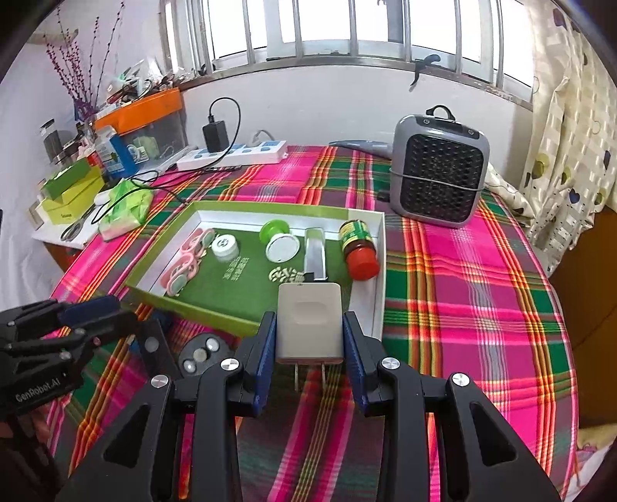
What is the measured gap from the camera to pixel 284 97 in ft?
1.735

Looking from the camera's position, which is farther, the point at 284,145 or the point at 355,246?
the point at 284,145

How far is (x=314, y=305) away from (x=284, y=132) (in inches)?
24.51

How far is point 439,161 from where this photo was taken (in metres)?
0.212

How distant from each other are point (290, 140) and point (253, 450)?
2.239 ft

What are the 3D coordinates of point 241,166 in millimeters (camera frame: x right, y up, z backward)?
(-131, 188, -441)

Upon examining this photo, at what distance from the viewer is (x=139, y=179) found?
0.504 metres

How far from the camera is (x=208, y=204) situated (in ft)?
0.925

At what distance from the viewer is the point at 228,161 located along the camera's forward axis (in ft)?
1.448

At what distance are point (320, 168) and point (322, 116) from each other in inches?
10.44

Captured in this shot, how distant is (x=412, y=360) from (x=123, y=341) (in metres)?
0.273

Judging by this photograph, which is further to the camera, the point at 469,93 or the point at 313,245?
the point at 469,93

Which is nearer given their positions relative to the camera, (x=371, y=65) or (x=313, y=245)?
(x=313, y=245)

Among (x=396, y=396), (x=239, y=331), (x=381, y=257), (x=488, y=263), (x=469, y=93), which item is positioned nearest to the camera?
(x=396, y=396)

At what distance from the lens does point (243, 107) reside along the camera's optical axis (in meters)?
0.562

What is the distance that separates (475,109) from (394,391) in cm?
70.2

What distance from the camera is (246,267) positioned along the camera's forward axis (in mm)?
240

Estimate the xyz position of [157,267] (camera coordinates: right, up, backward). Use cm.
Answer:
(-17.2, -0.8, -23.4)

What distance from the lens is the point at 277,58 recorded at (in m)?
0.460

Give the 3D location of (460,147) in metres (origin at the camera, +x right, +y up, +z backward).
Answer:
(0.163, 0.119, -0.192)

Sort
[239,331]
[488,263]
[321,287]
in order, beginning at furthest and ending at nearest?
[488,263] → [239,331] → [321,287]

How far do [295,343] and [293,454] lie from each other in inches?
3.70

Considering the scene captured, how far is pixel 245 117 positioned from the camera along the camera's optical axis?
0.585m
